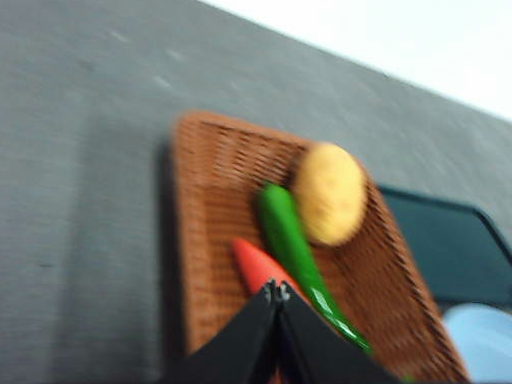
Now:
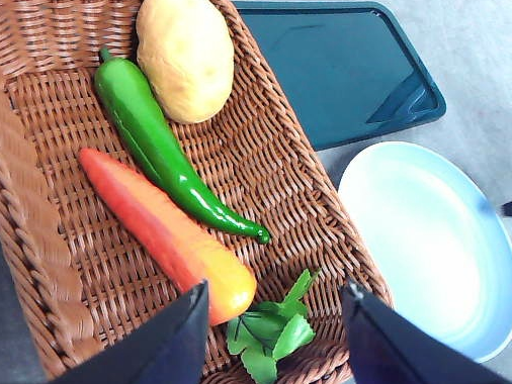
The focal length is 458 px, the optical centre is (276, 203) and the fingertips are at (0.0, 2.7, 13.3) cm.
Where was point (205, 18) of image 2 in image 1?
[350, 169]
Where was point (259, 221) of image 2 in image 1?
[363, 339]
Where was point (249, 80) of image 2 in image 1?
[375, 224]
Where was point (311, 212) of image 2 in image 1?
[417, 335]
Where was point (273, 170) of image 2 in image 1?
[385, 296]
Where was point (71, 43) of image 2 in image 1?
[243, 171]
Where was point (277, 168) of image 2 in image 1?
[389, 294]
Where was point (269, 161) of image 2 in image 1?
[382, 288]
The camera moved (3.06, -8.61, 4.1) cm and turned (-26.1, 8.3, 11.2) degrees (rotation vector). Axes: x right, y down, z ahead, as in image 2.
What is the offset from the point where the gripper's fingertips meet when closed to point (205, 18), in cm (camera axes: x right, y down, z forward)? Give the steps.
Match in image 1: (350, 169)
Lens distortion: small
Without the rotation = (350, 169) rotated by (26.1, -8.3, -11.2) degrees = (257, -72)
Parallax in y = -72 − 18 = -90 px
Pixels from centre = -72 − 203 = -275 px
Depth = (focal length × move down − pixels from centre × move ahead) / parallax = (458 × (-8.61) − (-275) × 4.1) / (-90) = (-3943.38 − (-1127.5)) / (-90) = -2815.88 / (-90) = 31.3 cm
Right of the camera = (x − centre x) × depth / focal length = (205 − 276) × 31.3 / 458 = -4.9 cm
Down from the camera = (y − centre y) × depth / focal length = (18 − 203) × 31.3 / 458 = -12.6 cm
From the fingertips = (right, down, depth) − fingertips = (-4.9, -12.6, 31.3) − (0.0, 2.7, 13.3) = (-4.9, -15.3, 18.0) cm
Between the fingers? no
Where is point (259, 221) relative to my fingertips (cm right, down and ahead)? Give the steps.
Match in image 1: (363, 339)
Lens distortion: small
Without the rotation = (363, 339) rotated by (26.1, -8.3, -11.2) degrees = (297, 114)
Parallax in y = 114 − 221 = -107 px
Pixels from centre = 114 − 203 = -89 px
Depth = (focal length × move down − pixels from centre × move ahead) / parallax = (458 × (-8.61) − (-89) × 4.1) / (-107) = (-3943.38 − (-364.9)) / (-107) = -3578.48 / (-107) = 33.4 cm
Right of the camera = (x − centre x) × depth / focal length = (259 − 276) × 33.4 / 458 = -1.2 cm
Down from the camera = (y − centre y) × depth / focal length = (221 − 203) × 33.4 / 458 = 1.3 cm
From the fingertips = (right, down, depth) − fingertips = (-1.2, 1.3, 33.4) − (0.0, 2.7, 13.3) = (-1.2, -1.4, 20.1) cm
Between the fingers? no
